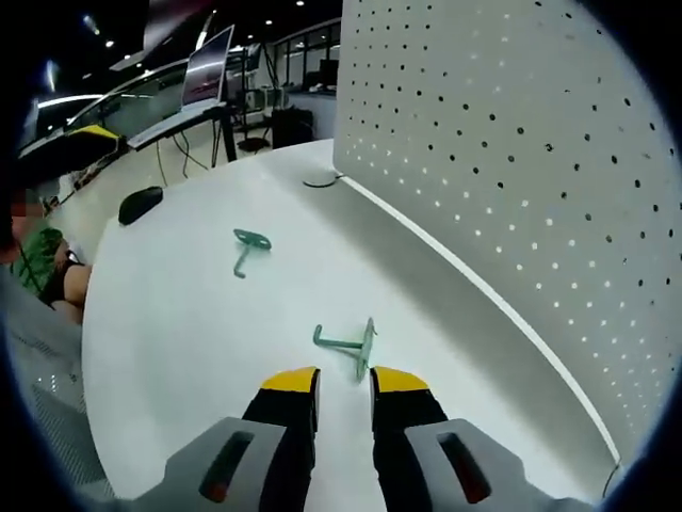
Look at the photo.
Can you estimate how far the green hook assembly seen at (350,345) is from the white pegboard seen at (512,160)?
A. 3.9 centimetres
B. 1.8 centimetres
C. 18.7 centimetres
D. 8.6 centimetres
C. 18.7 centimetres
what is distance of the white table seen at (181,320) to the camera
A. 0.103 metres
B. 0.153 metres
B. 0.153 metres
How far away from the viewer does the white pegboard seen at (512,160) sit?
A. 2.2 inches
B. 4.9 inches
B. 4.9 inches
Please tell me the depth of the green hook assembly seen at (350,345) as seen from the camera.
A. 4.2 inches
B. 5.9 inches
B. 5.9 inches
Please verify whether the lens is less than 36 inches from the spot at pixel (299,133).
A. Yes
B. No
B. No
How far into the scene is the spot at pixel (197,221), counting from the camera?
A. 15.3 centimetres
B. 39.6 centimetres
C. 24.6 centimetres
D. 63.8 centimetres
C. 24.6 centimetres
